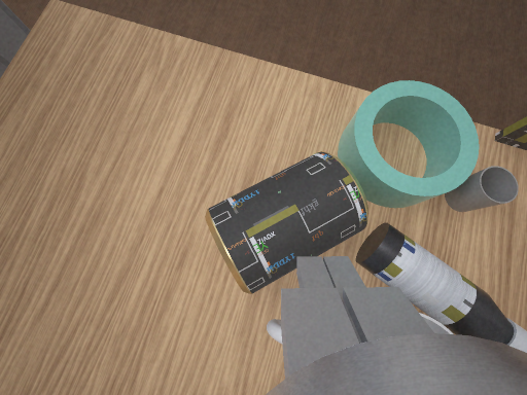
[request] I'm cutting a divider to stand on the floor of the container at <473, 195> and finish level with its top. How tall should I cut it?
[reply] 0.04 meters.
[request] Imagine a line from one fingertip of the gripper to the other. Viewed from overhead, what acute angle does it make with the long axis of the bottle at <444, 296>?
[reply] 38 deg.
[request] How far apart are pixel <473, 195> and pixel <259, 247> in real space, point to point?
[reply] 0.19 meters.
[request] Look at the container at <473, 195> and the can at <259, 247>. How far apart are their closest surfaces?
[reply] 0.10 meters.
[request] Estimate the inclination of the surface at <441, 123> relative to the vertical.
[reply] 0 deg.
